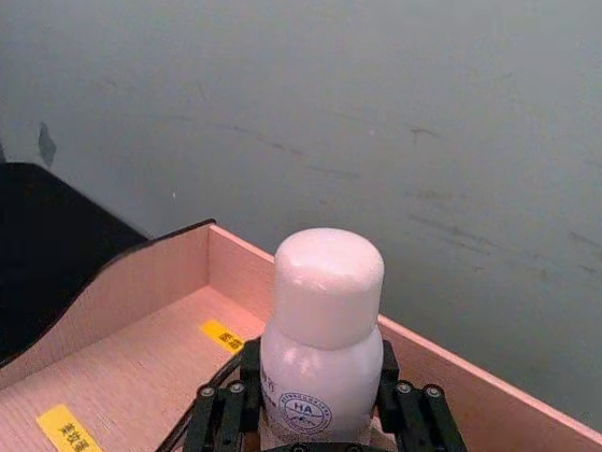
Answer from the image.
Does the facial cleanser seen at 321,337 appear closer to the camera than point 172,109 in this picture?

yep

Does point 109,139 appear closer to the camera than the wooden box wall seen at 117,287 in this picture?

nope

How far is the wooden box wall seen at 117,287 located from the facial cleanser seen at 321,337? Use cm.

19.0 centimeters

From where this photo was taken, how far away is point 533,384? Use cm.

28.5 centimeters

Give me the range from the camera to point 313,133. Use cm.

33.6 centimeters

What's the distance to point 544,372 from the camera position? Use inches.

10.9 inches

